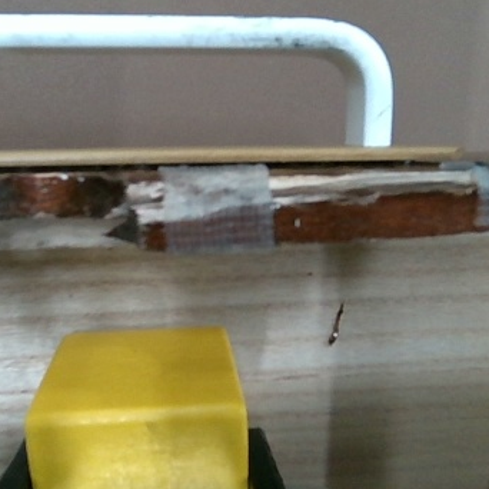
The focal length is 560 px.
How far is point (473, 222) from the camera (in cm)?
10.5
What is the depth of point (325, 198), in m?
0.102
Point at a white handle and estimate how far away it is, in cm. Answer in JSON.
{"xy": [52, 37], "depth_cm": 12.3}
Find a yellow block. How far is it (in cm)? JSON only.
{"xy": [137, 456], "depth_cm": 12.8}
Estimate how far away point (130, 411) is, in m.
0.128
